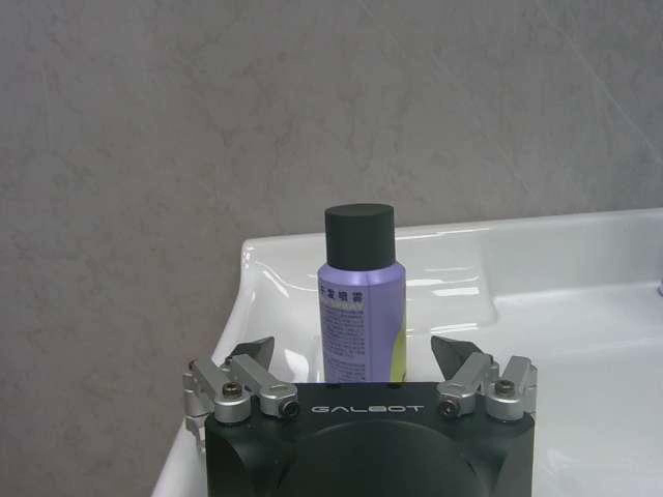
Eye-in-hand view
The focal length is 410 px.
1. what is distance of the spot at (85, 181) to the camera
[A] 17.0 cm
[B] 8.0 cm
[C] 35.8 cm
C
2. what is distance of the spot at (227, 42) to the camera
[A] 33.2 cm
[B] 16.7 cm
A
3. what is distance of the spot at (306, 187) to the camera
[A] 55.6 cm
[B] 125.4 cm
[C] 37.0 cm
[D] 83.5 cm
C
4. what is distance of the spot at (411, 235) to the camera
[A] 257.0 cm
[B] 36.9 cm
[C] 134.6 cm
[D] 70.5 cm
B
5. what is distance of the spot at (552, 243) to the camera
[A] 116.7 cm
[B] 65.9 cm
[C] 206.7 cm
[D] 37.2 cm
D
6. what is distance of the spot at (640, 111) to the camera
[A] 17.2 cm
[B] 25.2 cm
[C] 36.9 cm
C
